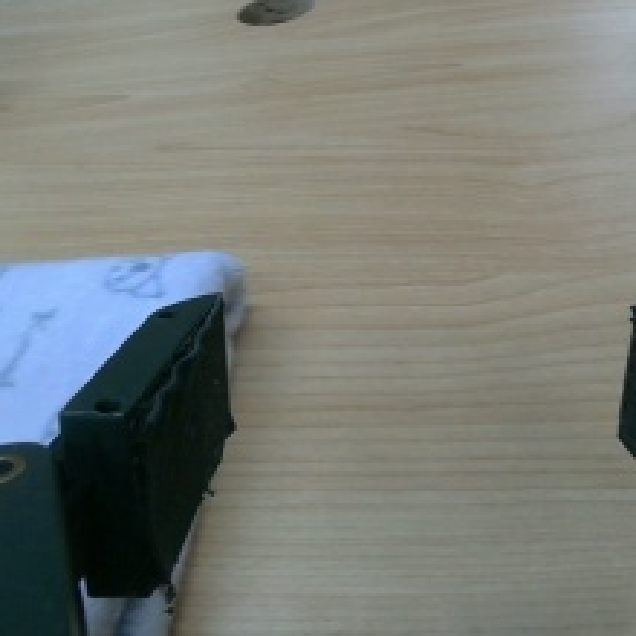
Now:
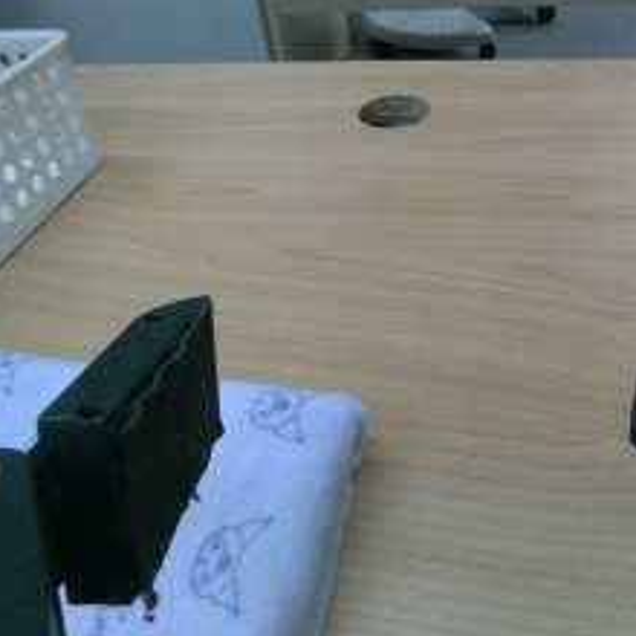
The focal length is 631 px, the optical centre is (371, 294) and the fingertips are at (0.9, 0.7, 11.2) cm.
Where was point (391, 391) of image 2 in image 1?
[276, 259]
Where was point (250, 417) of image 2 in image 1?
[105, 283]
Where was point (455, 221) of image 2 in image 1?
[341, 98]
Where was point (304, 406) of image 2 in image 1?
[166, 265]
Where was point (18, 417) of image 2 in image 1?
out of view
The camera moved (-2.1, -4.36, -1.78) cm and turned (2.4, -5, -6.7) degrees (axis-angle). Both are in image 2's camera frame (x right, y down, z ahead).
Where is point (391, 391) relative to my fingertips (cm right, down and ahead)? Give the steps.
In image 1: (276, 259)
Lens distortion: small
With the camera's turn undone = (276, 259) rotated by (-2.4, 5, 6.7) degrees = (335, 278)
Parallax in y = 278 - 391 = -113 px
Pixels from centre = 278 - 294 = -16 px
Depth = (focal length * move down - pixels from centre * move ahead) / parallax = (631 * (-4.36) - (-16) * (-1.78)) / (-113) = (-2751.16 - 28.48) / (-113) = -2779.64 / (-113) = 24.6 cm
Right of the camera = (x - centre x) * depth / focal length = (391 - 371) * 24.6 / 631 = 0.8 cm
Down from the camera = (y - centre y) * depth / focal length = (391 - 294) * 24.6 / 631 = 3.8 cm
Offset = (right, down, depth) - fingertips = (0.8, 3.8, 24.6) - (0.9, 0.7, 11.2) = (-0.1, 3.1, 13.4) cm
Between the fingers? no
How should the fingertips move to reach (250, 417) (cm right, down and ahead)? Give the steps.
In image 1: (105, 283)
Lens distortion: small
With the camera's turn undone = (105, 283) rotated by (-2.4, 5, 6.7) degrees = (169, 283)
Parallax in y = 283 - 417 = -134 px
Pixels from centre = 283 - 294 = -11 px
Depth = (focal length * move down - pixels from centre * move ahead) / parallax = (631 * (-4.36) - (-11) * (-1.78)) / (-134) = (-2751.16 - 19.58) / (-134) = -2770.74 / (-134) = 20.7 cm
Right of the camera = (x - centre x) * depth / focal length = (250 - 371) * 20.7 / 631 = -4.0 cm
Down from the camera = (y - centre y) * depth / focal length = (417 - 294) * 20.7 / 631 = 4.0 cm
Offset = (right, down, depth) - fingertips = (-4.0, 4.0, 20.7) - (0.9, 0.7, 11.2) = (-4.9, 3.3, 9.5) cm
Between the fingers? no
